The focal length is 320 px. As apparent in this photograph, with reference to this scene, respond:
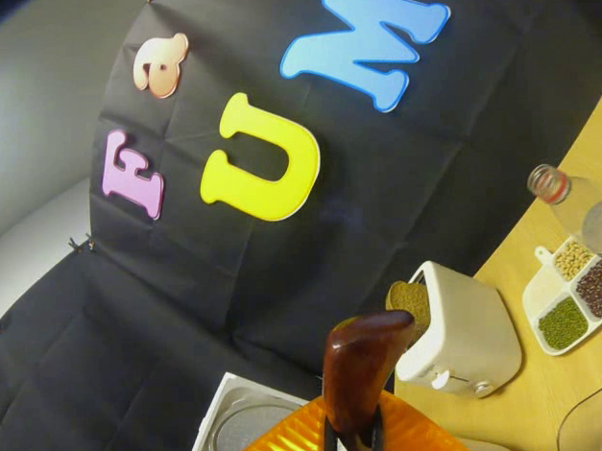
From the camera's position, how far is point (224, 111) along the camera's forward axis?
735 mm

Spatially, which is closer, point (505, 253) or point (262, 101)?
point (505, 253)

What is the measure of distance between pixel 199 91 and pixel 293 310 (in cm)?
77.5

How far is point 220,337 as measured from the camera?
1.110m

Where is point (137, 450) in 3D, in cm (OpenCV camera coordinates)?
(-66.1, 87.4, 71.1)

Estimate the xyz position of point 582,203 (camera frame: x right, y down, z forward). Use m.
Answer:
(0.228, -0.031, 0.177)

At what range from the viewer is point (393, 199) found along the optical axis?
2.275 feet

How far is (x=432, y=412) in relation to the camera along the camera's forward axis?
0.487m

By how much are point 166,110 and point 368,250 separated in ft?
2.386

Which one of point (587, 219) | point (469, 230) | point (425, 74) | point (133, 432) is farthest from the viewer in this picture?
point (133, 432)

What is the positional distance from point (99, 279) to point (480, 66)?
1544 mm

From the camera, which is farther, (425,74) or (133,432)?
(133,432)

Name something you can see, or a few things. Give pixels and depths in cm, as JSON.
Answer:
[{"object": "cooker lid", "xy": [241, 423], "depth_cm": 38.8}, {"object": "white toaster", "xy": [462, 334], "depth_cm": 33.9}, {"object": "spoon", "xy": [358, 370], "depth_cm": 8.4}]

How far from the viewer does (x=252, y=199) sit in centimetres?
79.9

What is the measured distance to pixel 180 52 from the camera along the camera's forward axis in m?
0.700

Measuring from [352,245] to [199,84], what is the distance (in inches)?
25.42

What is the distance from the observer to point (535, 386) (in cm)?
28.5

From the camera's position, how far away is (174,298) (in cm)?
107.9
